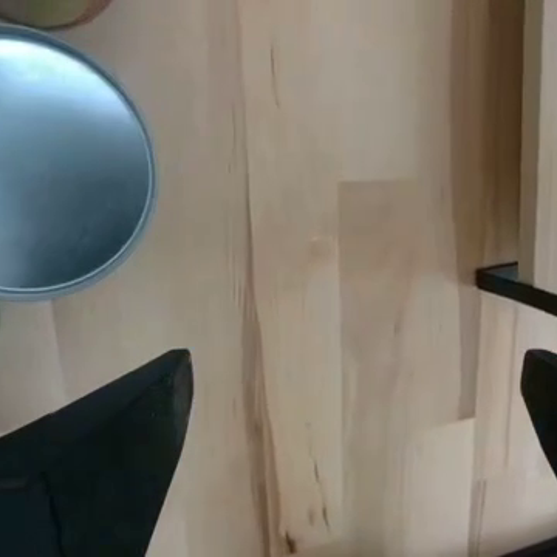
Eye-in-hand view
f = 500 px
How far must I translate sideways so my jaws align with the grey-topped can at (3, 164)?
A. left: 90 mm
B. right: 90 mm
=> A
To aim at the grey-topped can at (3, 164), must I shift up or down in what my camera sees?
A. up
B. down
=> A
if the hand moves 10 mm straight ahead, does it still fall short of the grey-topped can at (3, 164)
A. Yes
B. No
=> A
